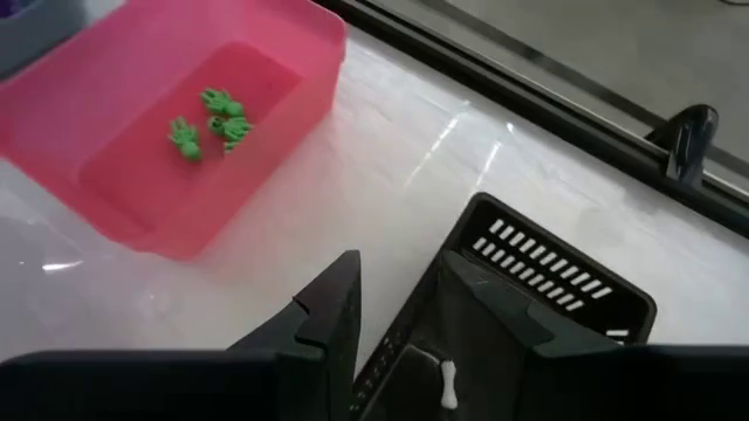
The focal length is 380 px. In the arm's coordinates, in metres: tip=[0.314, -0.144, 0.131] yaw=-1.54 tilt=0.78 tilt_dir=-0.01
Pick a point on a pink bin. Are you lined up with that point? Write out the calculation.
Pink bin: pixel (91, 103)
Going straight down, the gripper lands at: (382, 328)
Offset right in the image ≈ -0.189 m
Offset up in the image ≈ 0.134 m
Image right, in the arm's axes = (cos(yaw), sin(yaw)) = (cos(-1.54), sin(-1.54)) = (0.031, -1.000)
Image up, in the arm's axes = (-sin(yaw), cos(yaw)) = (1.000, 0.031)
Move = offset right * image right + offset up * image up = -0.189 * (0.031, -1.000) + 0.134 * (1.000, 0.031) = (0.128, 0.193) m
Target = tip + move = (0.314, -0.144) + (0.128, 0.193) = (0.442, 0.049) m
Length of the move = sqrt(0.128^2 + 0.193^2) = 0.232 m
Lined up (within 0.02 m)? 0.232 >= 0.02, so no
